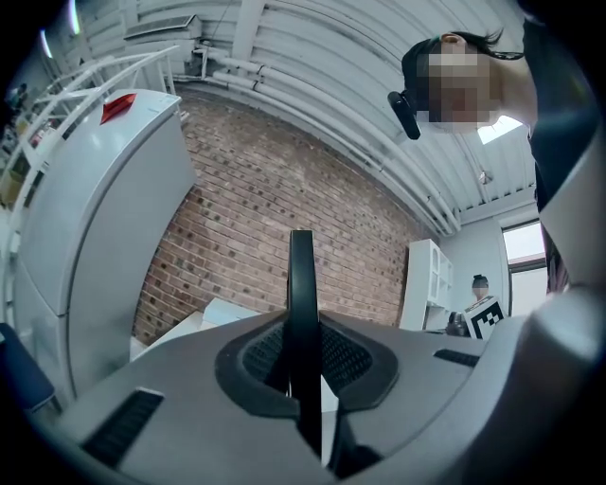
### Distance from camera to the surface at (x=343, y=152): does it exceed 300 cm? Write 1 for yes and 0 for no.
0

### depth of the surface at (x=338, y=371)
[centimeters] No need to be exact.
7 cm

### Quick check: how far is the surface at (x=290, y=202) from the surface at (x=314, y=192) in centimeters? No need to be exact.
26 cm

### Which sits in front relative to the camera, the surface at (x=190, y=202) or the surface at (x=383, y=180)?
the surface at (x=190, y=202)

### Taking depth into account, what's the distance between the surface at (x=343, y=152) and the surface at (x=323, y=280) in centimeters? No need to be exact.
144 cm

